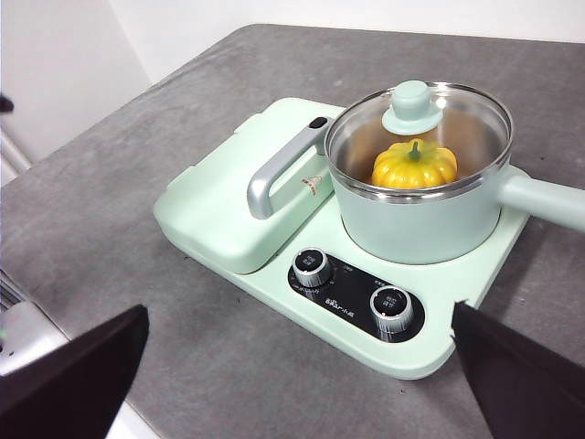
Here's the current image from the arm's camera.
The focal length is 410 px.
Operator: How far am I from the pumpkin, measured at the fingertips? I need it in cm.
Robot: Close to 29.7 cm.
